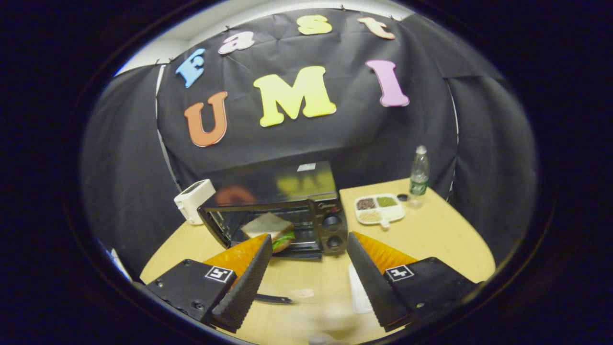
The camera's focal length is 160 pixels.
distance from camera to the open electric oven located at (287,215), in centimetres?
45.4 cm

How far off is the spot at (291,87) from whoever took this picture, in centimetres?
59.3 cm

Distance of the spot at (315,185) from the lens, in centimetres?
31.9 cm

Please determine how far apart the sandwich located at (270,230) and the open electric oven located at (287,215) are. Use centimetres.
9.0 cm

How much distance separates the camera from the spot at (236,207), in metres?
0.289 m

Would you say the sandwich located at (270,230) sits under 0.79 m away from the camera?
yes

